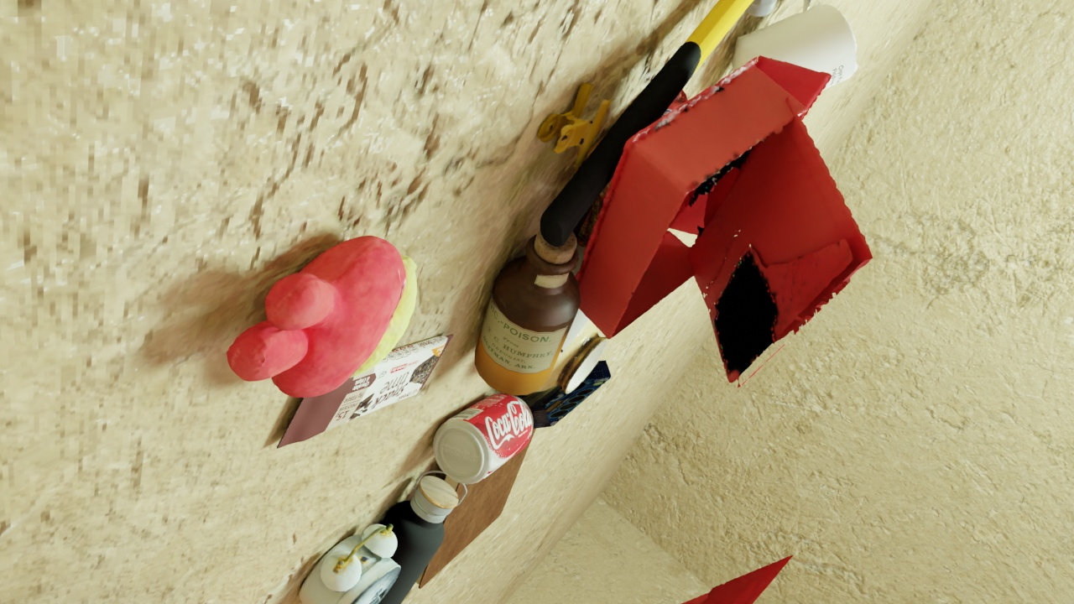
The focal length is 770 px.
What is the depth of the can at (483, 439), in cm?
75.0
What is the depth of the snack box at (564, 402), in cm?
86.2
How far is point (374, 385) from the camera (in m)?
0.511
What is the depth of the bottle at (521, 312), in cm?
60.0
